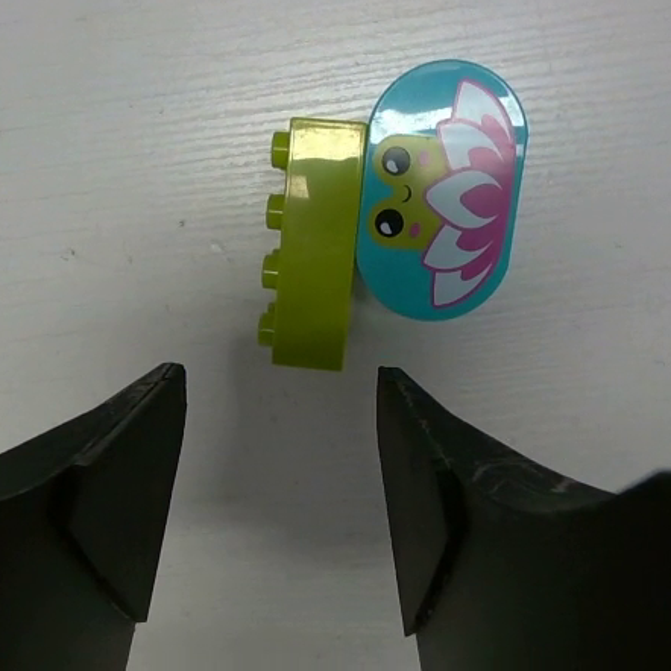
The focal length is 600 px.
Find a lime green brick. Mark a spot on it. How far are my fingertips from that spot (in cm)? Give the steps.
Where the fingertips would meet: at (278, 379), depth ≈ 14.9 cm
Lime green brick: at (313, 243), depth ≈ 15.1 cm
Forward = object depth - fingertip depth = 15.1 - 14.9 = 0.2 cm
Right of the fingertips ≈ 0.9 cm
Down from the fingertips ≈ -3.4 cm
Distance = √(forward² + right² + down²) = √(0.2² + 0.9² + (-3.4)²) = 3.5 cm
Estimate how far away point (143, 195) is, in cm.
18.5
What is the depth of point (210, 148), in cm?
18.1
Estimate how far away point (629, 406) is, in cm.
18.3
